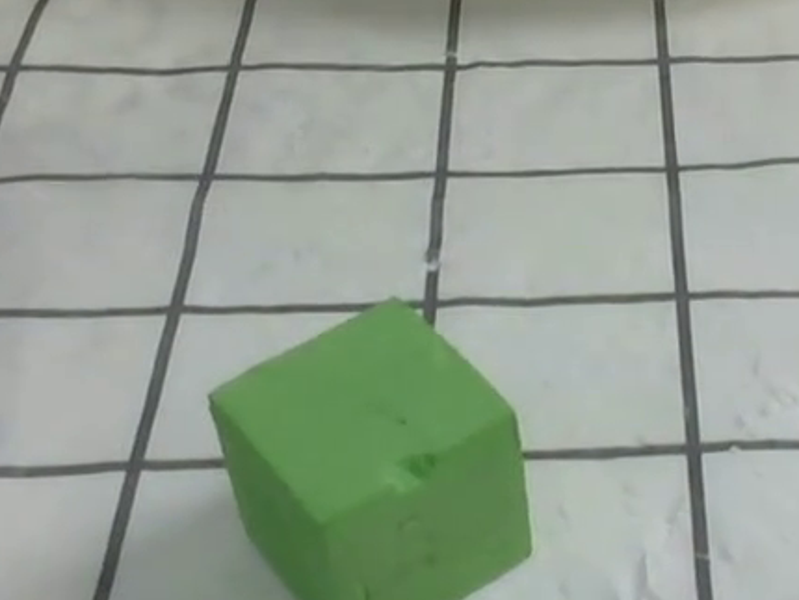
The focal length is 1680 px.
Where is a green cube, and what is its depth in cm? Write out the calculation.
Location: (372, 467)
Edges: (298, 346), (463, 599)
Apparent size = sqrt((463 - 298)^2 + (599 - 346)^2) = 302 px
Physical size: about 4.8 cm
Depth = focal length * physical size / apparent size = 1680 * 4.8 / 302 = 26.7 cm
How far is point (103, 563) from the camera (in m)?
0.278
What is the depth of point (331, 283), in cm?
32.7
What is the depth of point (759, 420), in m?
0.300
